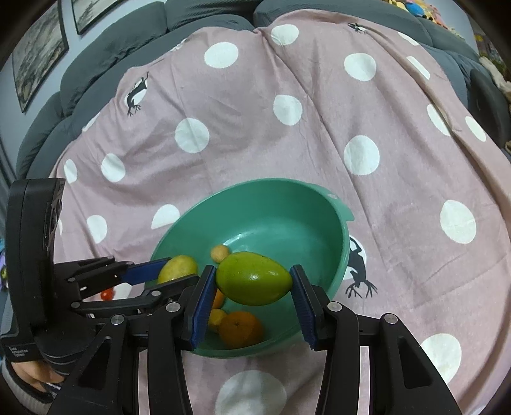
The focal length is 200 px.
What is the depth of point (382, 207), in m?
0.246
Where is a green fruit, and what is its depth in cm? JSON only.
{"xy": [249, 278], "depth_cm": 10.3}
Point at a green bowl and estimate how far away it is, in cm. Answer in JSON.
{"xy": [291, 222], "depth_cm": 25.4}
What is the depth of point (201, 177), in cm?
37.9
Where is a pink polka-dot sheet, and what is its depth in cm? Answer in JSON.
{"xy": [339, 102], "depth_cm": 29.0}
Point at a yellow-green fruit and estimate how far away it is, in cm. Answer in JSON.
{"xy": [181, 265], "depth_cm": 16.4}
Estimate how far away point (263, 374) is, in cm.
14.1
